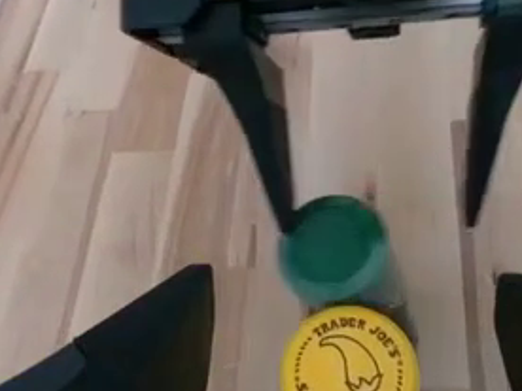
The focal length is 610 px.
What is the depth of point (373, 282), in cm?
23.1
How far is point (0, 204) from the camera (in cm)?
40.1
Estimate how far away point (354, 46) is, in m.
0.430
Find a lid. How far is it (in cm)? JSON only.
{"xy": [350, 374], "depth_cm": 21.0}
